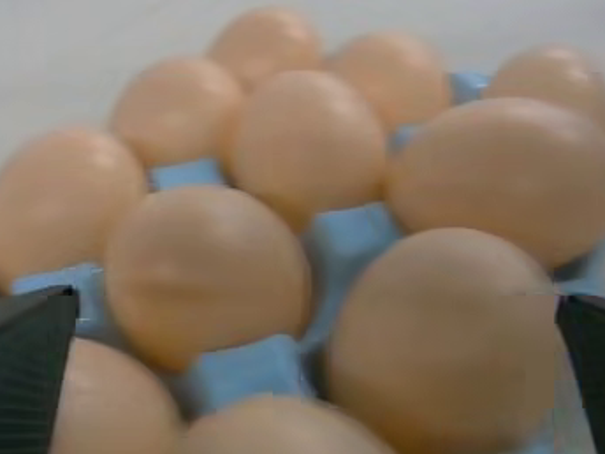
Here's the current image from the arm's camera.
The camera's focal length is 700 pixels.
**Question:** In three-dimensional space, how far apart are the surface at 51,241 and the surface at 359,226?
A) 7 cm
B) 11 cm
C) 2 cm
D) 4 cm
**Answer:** A

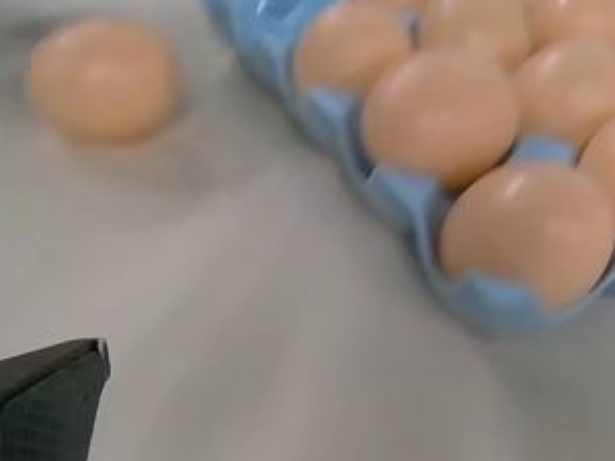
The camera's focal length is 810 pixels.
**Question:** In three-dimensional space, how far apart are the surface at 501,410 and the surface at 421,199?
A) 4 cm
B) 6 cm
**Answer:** B

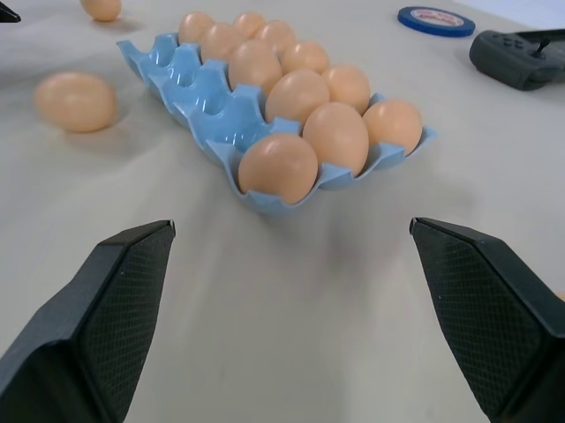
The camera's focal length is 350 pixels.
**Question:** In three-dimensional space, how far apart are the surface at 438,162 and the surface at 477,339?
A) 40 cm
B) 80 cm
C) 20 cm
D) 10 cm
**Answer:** C

